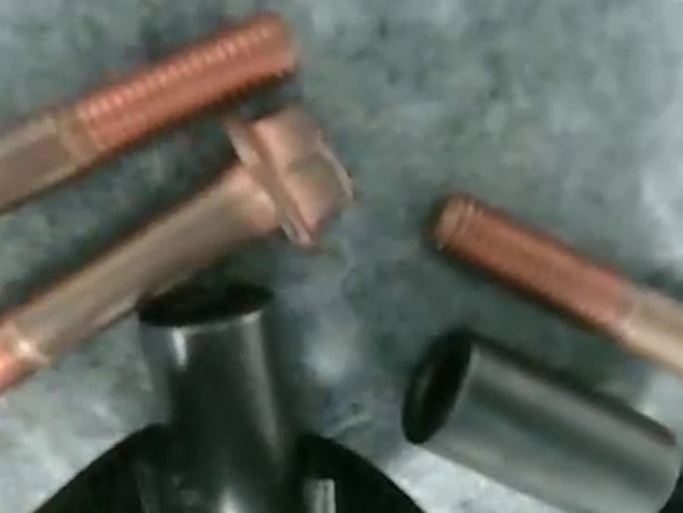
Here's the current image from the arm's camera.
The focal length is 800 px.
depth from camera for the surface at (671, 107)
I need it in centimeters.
Looks like 10.3cm.

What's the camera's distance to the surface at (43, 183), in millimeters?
Its depth is about 89mm.

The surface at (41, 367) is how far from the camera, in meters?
Close to 0.095m.

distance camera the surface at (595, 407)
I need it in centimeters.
10.4cm from the camera.

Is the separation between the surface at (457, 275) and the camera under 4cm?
no

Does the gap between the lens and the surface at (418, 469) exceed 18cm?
no

